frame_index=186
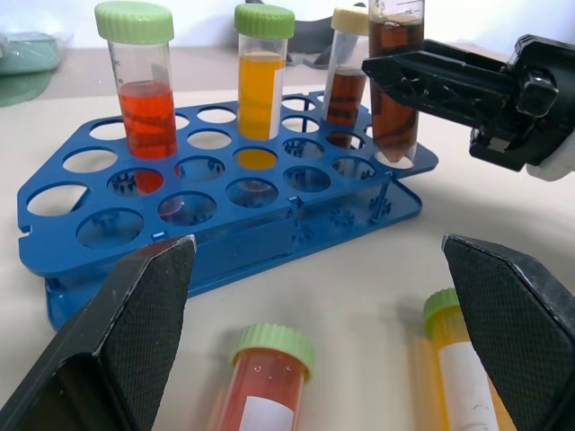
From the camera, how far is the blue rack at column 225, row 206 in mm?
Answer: ~179 mm.
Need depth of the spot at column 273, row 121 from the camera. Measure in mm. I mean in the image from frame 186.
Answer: ~235 mm.
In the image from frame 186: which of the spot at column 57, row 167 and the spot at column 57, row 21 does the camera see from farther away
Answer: The spot at column 57, row 21.
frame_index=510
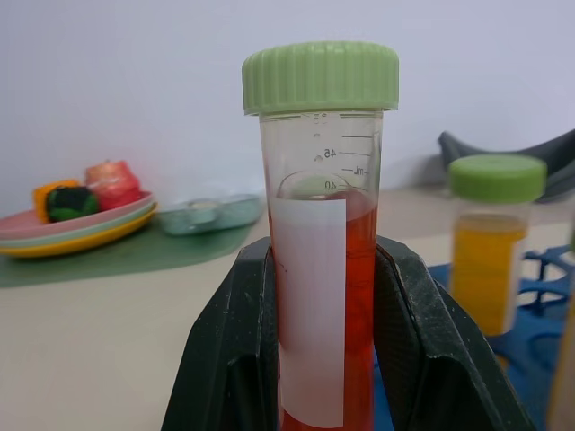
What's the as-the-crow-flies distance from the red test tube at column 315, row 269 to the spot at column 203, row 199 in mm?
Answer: ~488 mm.
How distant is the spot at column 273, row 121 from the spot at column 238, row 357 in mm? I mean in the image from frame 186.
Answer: ~152 mm.
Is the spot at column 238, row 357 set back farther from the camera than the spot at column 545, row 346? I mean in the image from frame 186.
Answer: Yes.
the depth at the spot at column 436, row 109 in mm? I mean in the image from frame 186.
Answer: ~185 mm.
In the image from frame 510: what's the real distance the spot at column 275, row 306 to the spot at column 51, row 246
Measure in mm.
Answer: ~409 mm.
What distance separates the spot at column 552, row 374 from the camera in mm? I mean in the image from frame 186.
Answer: ~61 mm.
